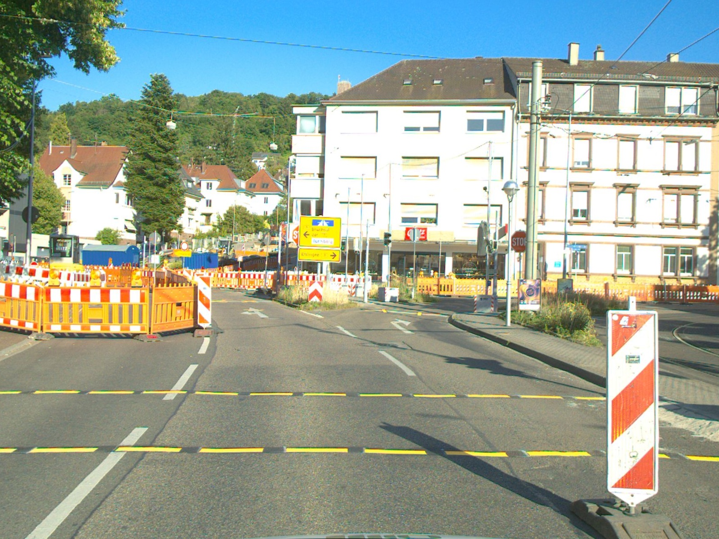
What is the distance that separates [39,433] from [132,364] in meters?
4.46

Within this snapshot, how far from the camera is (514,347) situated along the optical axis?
15159 millimetres

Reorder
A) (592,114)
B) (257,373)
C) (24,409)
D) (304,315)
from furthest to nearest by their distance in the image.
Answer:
(592,114) > (304,315) > (257,373) > (24,409)

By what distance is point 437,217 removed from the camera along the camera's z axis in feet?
160

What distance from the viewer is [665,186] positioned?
4800 cm

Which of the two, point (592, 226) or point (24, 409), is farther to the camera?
point (592, 226)

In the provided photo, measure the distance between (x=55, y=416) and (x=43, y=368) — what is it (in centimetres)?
365

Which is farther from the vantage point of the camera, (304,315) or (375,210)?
(375,210)

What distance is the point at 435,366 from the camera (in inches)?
458

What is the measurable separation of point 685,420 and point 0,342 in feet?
38.9

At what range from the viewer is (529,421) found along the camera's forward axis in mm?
7483

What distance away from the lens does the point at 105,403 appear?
7944 millimetres

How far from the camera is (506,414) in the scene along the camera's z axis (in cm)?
783

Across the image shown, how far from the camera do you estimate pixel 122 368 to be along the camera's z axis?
423 inches

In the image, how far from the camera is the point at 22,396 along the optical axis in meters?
8.40

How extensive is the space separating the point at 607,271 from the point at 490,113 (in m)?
12.5

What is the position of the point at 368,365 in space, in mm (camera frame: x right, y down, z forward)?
(137, 1427, 11359)

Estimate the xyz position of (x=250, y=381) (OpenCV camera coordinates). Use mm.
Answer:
(-1490, 1457, 9923)

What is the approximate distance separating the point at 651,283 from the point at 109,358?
3642 cm

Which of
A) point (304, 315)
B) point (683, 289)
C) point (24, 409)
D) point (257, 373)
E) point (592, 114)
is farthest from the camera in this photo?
point (592, 114)

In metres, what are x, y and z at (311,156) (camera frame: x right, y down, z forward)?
(-3.38, -7.57, 50.77)

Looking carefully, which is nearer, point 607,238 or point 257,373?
point 257,373

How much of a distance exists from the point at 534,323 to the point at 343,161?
3235cm
